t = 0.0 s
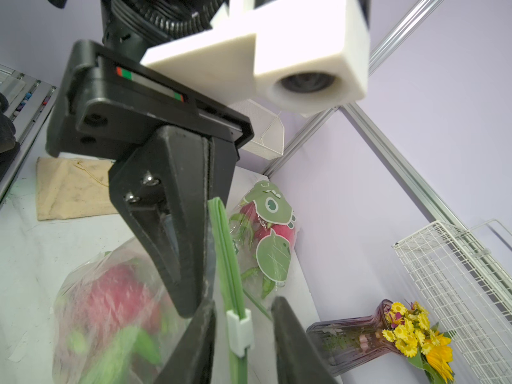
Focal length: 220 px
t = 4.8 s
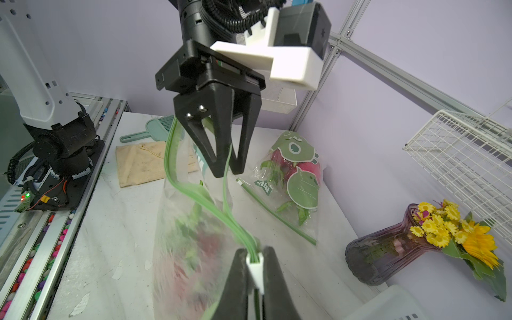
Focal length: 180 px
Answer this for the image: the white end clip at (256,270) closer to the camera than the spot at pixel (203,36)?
yes
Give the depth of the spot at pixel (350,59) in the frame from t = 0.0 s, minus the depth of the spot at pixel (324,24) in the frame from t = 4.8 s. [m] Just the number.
-0.054
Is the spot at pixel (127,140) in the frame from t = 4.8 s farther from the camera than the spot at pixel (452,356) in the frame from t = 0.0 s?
yes
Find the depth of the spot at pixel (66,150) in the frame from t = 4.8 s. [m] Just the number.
0.343
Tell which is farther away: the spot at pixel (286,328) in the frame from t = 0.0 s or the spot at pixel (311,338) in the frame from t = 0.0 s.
spot at pixel (311,338) in the frame from t = 0.0 s
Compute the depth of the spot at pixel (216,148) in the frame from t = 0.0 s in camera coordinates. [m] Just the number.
0.108
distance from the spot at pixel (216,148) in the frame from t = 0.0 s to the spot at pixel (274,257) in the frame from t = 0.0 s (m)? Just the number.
0.482
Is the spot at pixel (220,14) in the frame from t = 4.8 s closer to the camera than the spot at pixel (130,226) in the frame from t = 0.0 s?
no
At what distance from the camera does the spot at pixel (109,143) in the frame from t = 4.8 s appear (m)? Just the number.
0.511
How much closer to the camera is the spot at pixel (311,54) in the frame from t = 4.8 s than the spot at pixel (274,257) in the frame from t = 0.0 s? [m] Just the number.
0.437
